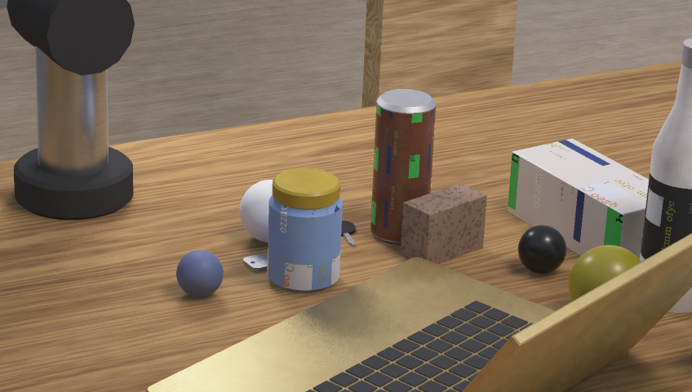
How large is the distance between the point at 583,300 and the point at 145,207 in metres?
0.647

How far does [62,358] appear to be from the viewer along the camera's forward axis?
4.809 ft

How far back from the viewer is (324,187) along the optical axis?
61.36 inches

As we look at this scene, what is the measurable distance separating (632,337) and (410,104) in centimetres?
31.2

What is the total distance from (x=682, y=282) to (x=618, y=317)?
103 mm

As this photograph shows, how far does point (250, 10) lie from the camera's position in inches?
190.38

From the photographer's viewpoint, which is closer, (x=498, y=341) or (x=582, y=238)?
(x=498, y=341)

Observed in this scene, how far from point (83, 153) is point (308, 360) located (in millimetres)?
366

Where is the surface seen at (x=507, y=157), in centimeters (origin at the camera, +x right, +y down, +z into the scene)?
(16.4, -3.9, 188.1)

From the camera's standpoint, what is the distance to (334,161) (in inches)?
73.00

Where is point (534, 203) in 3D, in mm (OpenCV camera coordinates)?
(175, 7, 1717)

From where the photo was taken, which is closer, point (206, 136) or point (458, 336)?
point (458, 336)

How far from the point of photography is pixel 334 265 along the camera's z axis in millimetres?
1585

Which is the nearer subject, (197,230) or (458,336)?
(458,336)

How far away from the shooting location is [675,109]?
153.2 centimetres

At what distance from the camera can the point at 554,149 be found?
5.706 feet

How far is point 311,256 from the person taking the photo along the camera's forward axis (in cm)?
156.5
